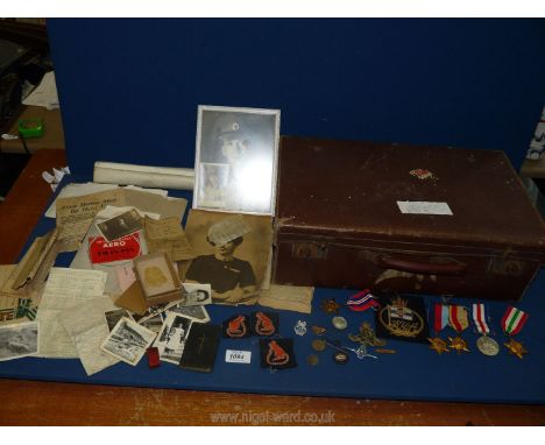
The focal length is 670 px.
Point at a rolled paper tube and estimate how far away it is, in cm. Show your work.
Position in the image: (143, 175)
Opposite edges: (94, 171), (193, 179)
Apparent size = sqrt((193 - 94)**2 + (179 - 171)**2) = 99 px
True size ~ 20.2 cm
Depth = focal length * true size / apparent size = 670 * 20.2 / 99 = 136.7 cm
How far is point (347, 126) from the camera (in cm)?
133.2
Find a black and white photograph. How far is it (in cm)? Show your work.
Position in the image: (236, 159)
Opposite edges: (235, 211), (239, 107)
Apparent size = sqrt((239 - 235)**2 + (211 - 107)**2) = 104 px
True size ~ 19.7 cm
Depth = focal length * true size / apparent size = 670 * 19.7 / 104 = 126.9 cm
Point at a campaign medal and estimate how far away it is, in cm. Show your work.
Position in the image: (514, 329)
Opposite edges: (512, 306), (516, 355)
Apparent size = sqrt((516 - 512)**2 + (355 - 306)**2) = 49 px
True size ~ 8.6 cm
Depth = focal length * true size / apparent size = 670 * 8.6 / 49 = 117.6 cm
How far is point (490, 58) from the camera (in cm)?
124.0
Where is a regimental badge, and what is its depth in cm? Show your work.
Position in the image: (403, 320)
Opposite edges: (376, 317), (426, 323)
Apparent size = sqrt((426 - 376)**2 + (323 - 317)**2) = 50 px
True size ~ 8.7 cm
Depth = focal length * true size / apparent size = 670 * 8.7 / 50 = 116.6 cm
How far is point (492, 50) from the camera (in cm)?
123.0
